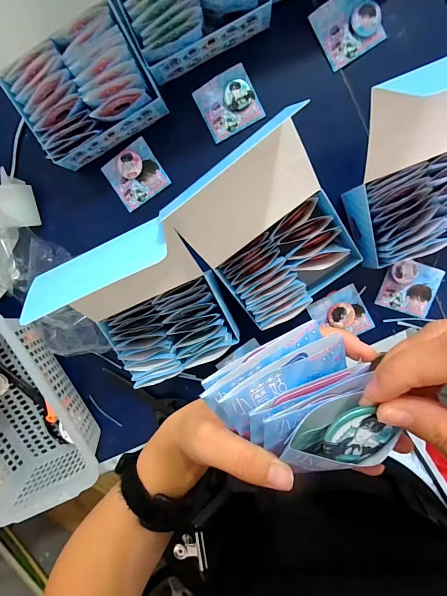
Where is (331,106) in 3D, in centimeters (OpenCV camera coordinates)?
(13.7, -24.4, 41.1)

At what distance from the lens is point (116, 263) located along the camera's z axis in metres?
0.277

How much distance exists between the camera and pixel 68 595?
0.234 m

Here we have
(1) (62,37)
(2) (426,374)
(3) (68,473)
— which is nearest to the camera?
(2) (426,374)

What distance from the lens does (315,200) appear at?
0.352 meters

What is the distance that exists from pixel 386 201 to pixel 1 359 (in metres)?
0.559

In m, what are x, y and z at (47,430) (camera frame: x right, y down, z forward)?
(-0.273, 0.206, 0.503)

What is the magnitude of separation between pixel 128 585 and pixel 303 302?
29.8 cm

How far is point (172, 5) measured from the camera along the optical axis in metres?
0.332

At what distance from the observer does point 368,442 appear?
14.8 centimetres

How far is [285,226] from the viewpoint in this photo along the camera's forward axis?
36.2 cm

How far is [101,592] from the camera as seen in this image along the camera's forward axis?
23.3 centimetres

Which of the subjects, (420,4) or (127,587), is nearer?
(127,587)

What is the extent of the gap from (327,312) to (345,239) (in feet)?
0.346

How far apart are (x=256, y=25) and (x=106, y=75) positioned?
0.176m

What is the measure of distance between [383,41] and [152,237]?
366mm

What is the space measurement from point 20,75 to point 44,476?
1.723ft

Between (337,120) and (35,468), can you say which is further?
(35,468)

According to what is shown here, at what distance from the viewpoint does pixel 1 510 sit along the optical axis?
45.5 centimetres

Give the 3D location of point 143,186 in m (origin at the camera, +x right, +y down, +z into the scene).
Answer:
(-0.105, -0.146, 0.424)

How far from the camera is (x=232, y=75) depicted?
15.45 inches

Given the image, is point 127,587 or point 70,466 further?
point 70,466

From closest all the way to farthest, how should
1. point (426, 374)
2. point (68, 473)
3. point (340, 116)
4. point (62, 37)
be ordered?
point (426, 374) < point (62, 37) < point (340, 116) < point (68, 473)
